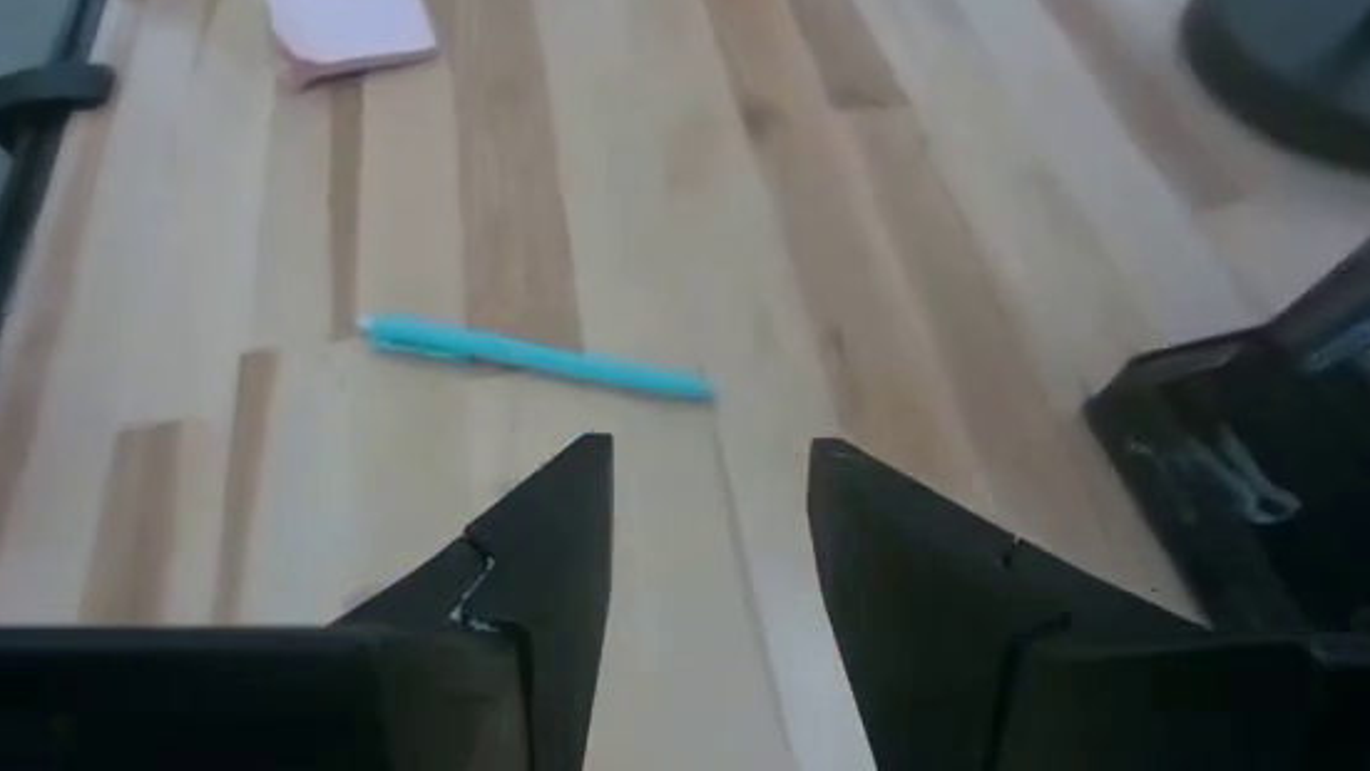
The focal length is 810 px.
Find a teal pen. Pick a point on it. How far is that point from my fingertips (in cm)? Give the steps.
Where the fingertips would meet: pixel (714, 465), depth ≈ 10.9 cm
Teal pen: pixel (399, 334), depth ≈ 30.9 cm
Forward = object depth − fingertip depth = 30.9 − 10.9 = 20.0 cm
Right of the fingertips ≈ -10.2 cm
Down from the fingertips ≈ -1.6 cm
Distance = √(forward² + right² + down²) = √(20.0² + (-10.2)² + (-1.6)²) = 22.5 cm
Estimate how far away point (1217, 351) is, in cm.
27.0
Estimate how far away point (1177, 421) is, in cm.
27.3
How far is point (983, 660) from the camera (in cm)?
6.3
